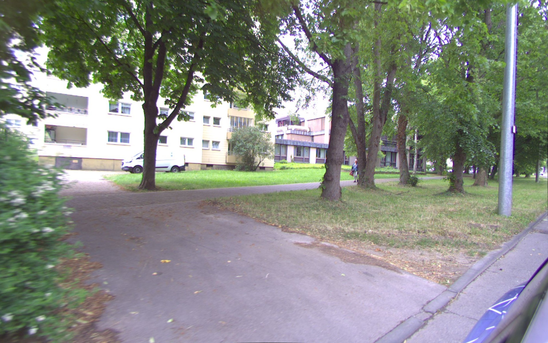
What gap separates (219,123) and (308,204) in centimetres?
2503

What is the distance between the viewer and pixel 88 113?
24.7m

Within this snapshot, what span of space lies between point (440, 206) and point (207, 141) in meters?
26.0

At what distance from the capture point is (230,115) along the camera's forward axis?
32.3 m

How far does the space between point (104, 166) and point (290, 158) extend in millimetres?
25105

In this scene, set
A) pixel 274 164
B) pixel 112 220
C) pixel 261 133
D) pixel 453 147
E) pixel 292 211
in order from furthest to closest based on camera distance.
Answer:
pixel 274 164
pixel 261 133
pixel 453 147
pixel 292 211
pixel 112 220

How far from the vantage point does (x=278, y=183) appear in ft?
58.0

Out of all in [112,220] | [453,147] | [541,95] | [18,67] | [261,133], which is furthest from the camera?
[261,133]

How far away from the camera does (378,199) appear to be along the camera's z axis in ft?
37.8

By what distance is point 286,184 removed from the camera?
1680 centimetres

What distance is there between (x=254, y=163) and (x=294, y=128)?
26.4 m

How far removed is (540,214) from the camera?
8806mm

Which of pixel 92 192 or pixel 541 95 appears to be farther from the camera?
pixel 541 95

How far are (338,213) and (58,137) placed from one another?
27259 millimetres

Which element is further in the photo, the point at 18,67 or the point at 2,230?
the point at 2,230

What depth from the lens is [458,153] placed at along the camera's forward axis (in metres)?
14.3

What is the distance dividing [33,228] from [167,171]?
2043 cm

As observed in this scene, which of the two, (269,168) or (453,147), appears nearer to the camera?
(453,147)

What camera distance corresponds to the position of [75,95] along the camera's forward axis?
25571 mm

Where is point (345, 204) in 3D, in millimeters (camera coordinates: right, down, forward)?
(2449, 1146, 9213)

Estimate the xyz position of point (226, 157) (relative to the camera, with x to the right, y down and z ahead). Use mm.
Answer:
(-5032, -1134, 32414)

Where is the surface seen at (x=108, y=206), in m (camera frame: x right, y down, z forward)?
(-4.37, 1.00, 7.67)

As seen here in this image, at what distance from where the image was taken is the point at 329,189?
9553 mm
